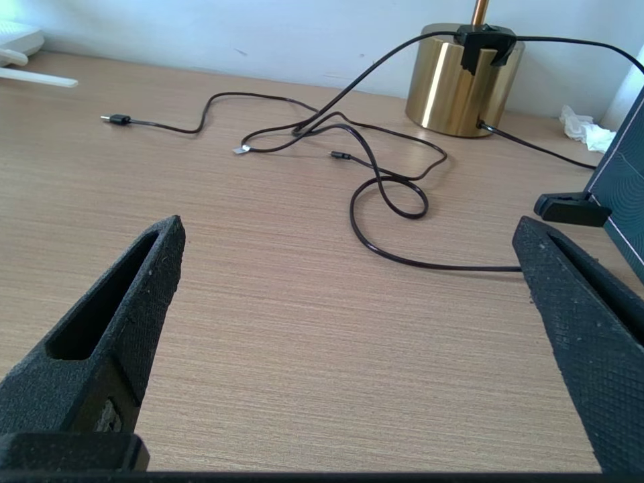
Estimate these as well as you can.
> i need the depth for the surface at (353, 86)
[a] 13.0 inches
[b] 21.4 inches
b
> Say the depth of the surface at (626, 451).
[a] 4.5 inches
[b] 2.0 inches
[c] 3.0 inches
c
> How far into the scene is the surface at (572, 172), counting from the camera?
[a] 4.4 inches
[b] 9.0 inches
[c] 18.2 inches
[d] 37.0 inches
c
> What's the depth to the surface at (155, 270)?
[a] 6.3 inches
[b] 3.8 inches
b
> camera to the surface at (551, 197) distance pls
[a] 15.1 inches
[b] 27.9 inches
a
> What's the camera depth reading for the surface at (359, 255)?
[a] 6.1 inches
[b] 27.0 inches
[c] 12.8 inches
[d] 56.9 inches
c
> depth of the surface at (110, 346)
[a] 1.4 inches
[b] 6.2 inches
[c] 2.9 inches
c
